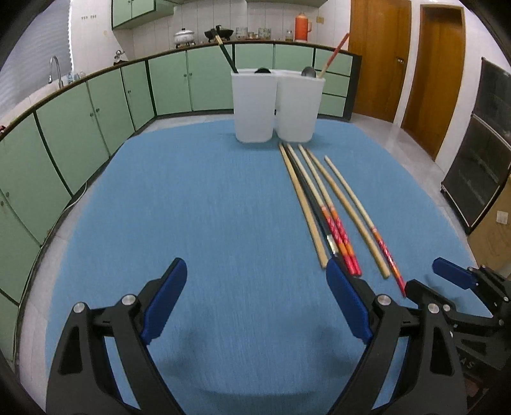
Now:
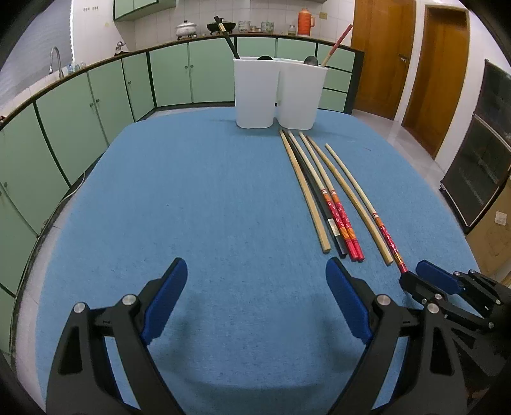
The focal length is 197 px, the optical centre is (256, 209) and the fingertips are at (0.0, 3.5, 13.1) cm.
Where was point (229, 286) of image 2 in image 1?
[231, 303]
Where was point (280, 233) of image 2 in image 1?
[279, 253]
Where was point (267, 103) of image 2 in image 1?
[266, 116]
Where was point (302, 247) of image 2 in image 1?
[301, 265]
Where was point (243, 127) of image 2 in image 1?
[242, 141]
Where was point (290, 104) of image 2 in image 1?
[289, 117]
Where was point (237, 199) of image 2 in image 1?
[238, 216]
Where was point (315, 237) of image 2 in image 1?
[314, 255]
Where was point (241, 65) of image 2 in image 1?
[239, 80]
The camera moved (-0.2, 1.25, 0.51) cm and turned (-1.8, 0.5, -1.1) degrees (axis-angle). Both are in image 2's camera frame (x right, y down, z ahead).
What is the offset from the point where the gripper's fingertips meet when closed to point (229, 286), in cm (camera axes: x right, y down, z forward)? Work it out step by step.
Match in image 1: (231, 303)
Lens distortion: too large to triangulate
Depth by eye ≈ 14.2 cm
Right of the camera ≈ -2.0 cm
Down from the camera ≈ 5.9 cm
From the fingertips = (right, down, depth) − fingertips = (-2.0, 5.9, 14.2) − (0.0, 3.5, 13.1) = (-2.0, 2.4, 1.1) cm
If I closed now, would that point be between the fingertips? no
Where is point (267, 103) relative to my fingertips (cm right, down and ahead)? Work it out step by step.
Match in image 1: (266, 116)
Lens distortion: too large to triangulate
Depth by eye ≈ 28.6 cm
Right of the camera ≈ 1.8 cm
Down from the camera ≈ -17.1 cm
From the fingertips = (right, down, depth) − fingertips = (1.8, -17.1, 28.6) − (0.0, 3.5, 13.1) = (1.8, -20.6, 15.5) cm
If I closed now, would that point be between the fingertips? no
